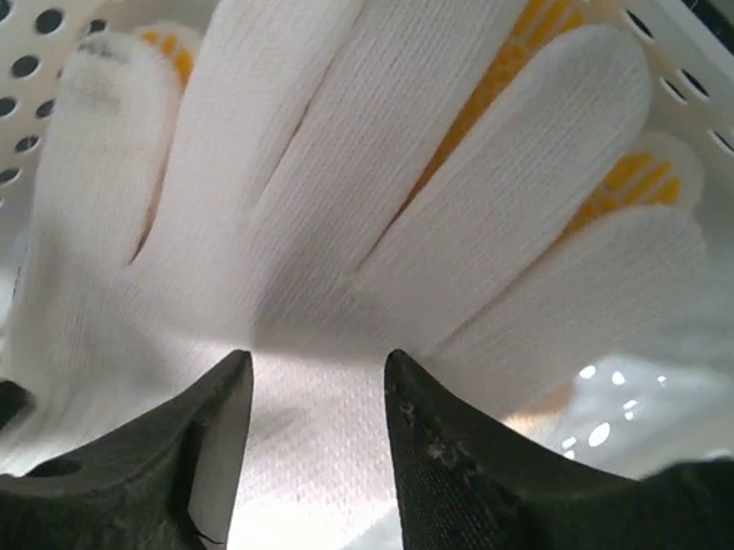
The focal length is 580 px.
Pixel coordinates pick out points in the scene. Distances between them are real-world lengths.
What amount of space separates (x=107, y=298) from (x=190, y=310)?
29 mm

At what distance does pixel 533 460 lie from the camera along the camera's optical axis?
8.0 centimetres

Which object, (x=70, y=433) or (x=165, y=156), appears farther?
(x=70, y=433)

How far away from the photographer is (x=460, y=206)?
0.120 metres

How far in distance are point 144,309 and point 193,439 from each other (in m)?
0.081

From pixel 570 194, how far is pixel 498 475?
6.3 centimetres

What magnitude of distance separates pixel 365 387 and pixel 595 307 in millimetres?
58

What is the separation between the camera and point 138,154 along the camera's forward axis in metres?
0.146

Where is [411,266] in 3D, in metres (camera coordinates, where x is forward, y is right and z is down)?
(0.128, 0.010, -0.002)

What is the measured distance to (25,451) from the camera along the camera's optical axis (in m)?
0.169

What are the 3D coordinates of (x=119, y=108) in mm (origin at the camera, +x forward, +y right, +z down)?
(144, -63, -42)

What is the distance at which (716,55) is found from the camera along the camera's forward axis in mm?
140

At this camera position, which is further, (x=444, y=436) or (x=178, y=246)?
(x=178, y=246)

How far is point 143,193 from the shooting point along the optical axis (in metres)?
0.148

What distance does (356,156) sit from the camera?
0.403 ft

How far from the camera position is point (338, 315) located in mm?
141

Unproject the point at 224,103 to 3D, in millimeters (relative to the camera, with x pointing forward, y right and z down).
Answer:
(130, -32, -39)

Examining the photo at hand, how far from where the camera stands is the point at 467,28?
0.110 metres

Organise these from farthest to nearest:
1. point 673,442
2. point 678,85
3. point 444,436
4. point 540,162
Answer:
point 673,442 > point 678,85 > point 540,162 > point 444,436

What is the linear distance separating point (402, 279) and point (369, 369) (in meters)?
0.029

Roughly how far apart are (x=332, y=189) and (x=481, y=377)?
0.055 meters

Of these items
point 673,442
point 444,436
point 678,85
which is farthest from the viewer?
point 673,442
